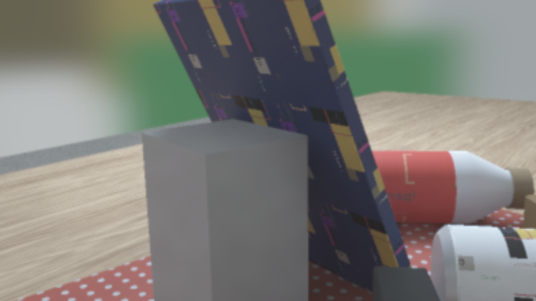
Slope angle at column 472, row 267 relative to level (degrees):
46°
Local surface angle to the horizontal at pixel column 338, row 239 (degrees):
64°
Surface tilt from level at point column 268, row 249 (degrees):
90°
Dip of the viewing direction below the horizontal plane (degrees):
14°
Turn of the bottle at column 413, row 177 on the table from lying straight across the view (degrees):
7°
